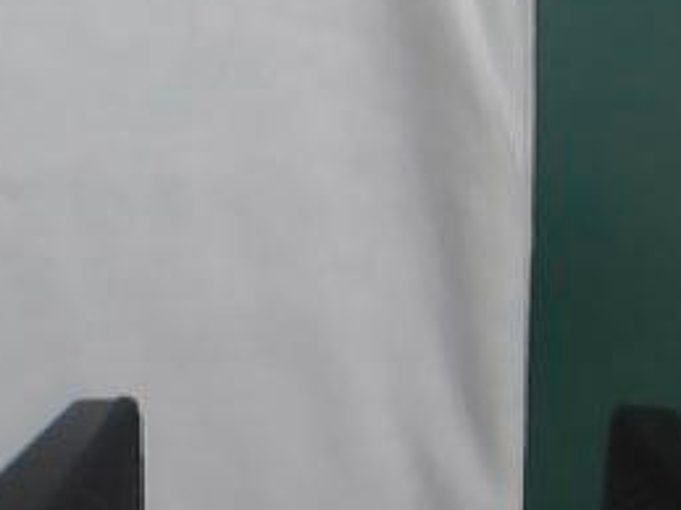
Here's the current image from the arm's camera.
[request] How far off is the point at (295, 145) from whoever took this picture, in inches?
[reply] Approx. 9.8 inches.
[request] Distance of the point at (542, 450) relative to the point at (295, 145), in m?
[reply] Approx. 0.075 metres.
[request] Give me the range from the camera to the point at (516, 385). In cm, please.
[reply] Approx. 24.9 centimetres.
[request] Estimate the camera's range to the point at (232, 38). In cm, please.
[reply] Approx. 24.7 centimetres.
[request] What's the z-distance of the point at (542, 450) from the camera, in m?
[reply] Approx. 0.250 metres.
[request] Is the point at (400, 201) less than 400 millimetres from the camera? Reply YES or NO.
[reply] YES.
